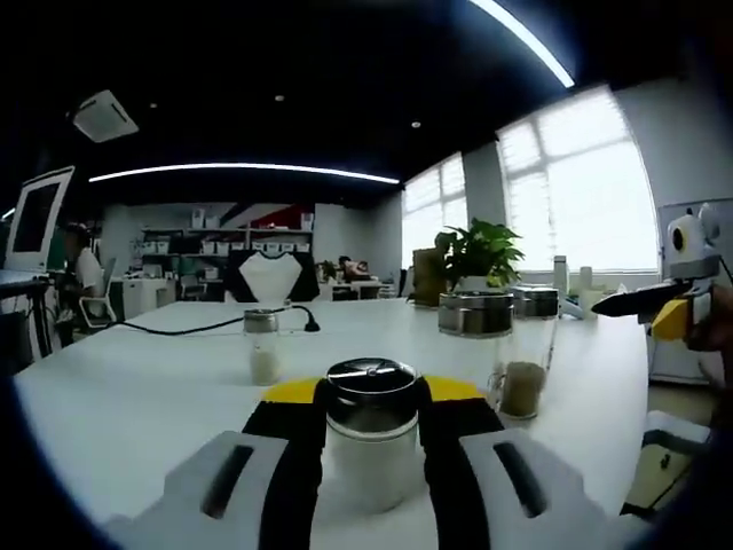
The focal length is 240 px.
viewer distance to pixel (191, 370) = 24.4 cm
which nearer pixel (324, 336) vs pixel (537, 146) = pixel (324, 336)
more remote of pixel (355, 325) and pixel (507, 204) = pixel (507, 204)
Euclidean pixel (191, 370)–pixel (537, 146) = 306.0 cm
pixel (332, 377) depth (from camera) = 10.3 cm
depth reading for pixel (424, 383) = 10.0 cm
